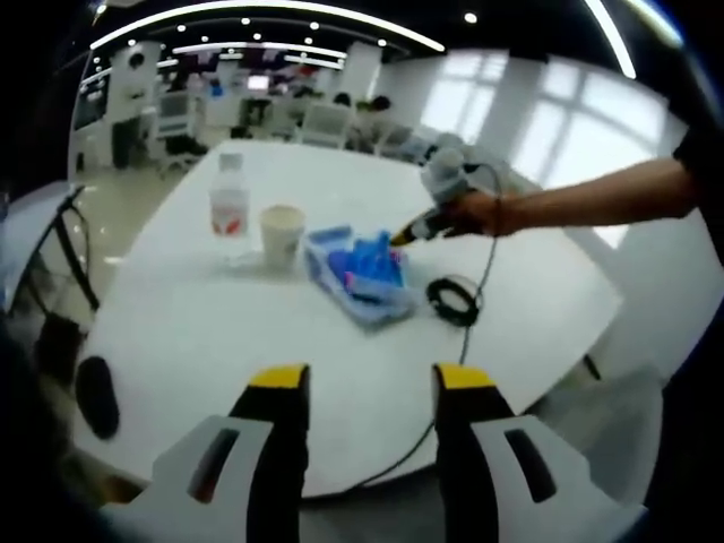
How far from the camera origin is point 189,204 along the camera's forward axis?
419mm

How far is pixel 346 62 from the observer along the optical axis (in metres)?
4.044

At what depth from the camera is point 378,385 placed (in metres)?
0.258

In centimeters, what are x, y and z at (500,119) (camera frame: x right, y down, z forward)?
(177.2, -200.1, 247.1)

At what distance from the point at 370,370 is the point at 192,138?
3.265 metres

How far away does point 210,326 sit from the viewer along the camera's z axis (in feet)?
0.804

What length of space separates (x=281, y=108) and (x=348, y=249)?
116.06 inches

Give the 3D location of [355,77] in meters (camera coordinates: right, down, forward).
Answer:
(-0.339, -4.394, 4.328)

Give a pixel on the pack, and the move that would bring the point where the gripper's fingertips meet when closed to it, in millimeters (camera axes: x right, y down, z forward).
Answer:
[362,272], offset (-9, -42, 245)

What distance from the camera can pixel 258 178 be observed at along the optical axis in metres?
0.598

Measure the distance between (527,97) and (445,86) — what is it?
1.889 m

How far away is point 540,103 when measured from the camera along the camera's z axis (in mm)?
1850

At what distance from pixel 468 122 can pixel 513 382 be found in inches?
151.68

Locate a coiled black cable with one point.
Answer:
[453,300]

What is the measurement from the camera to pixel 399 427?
221 millimetres

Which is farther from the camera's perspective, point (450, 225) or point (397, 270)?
point (397, 270)

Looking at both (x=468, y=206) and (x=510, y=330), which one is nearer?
(x=468, y=206)

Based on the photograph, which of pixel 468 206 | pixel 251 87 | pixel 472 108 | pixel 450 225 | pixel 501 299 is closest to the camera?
pixel 468 206

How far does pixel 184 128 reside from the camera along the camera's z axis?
1631mm
